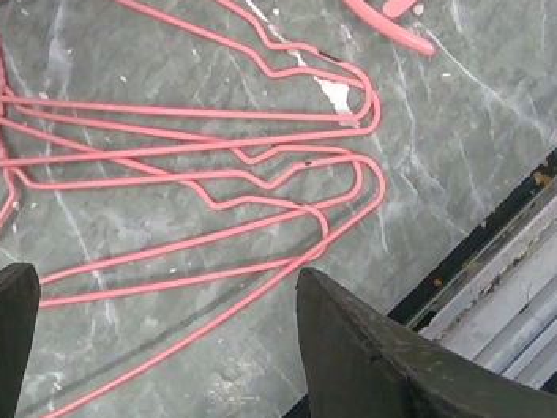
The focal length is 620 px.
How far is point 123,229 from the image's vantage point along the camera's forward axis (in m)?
0.369

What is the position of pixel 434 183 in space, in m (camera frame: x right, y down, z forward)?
(0.101, -0.017, 0.425)

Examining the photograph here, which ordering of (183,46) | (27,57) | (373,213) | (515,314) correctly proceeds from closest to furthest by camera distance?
(27,57)
(183,46)
(373,213)
(515,314)

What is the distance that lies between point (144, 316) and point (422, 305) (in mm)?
185

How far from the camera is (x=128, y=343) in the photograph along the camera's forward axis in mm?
371

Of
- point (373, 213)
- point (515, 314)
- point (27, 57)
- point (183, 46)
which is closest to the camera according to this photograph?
point (27, 57)

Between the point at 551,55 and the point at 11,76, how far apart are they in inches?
14.03

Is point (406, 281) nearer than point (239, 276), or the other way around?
point (239, 276)

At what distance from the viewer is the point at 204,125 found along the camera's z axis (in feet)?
1.252

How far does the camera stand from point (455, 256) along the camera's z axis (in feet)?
1.428

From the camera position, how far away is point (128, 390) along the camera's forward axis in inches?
14.63

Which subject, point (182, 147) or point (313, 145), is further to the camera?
point (313, 145)

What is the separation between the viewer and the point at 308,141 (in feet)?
1.312

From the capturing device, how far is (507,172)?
0.439 m

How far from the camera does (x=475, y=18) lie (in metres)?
0.431

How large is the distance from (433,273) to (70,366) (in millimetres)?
244

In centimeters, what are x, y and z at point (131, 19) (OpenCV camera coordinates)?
(-9.0, -11.6, 36.9)

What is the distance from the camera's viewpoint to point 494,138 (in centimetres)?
43.6

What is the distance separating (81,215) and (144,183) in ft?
0.140

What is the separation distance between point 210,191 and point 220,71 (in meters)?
0.075

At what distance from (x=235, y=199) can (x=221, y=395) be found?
0.405 ft

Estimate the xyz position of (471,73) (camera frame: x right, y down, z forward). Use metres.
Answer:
(0.126, -0.090, 0.431)

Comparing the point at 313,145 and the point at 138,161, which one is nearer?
the point at 138,161
